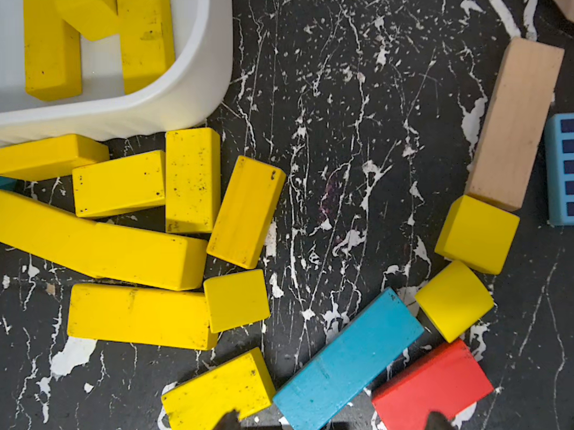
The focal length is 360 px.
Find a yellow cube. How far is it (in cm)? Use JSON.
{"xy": [476, 235], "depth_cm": 18.6}
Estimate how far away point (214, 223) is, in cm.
22.2
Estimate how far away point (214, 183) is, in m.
0.225
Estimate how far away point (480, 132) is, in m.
0.221
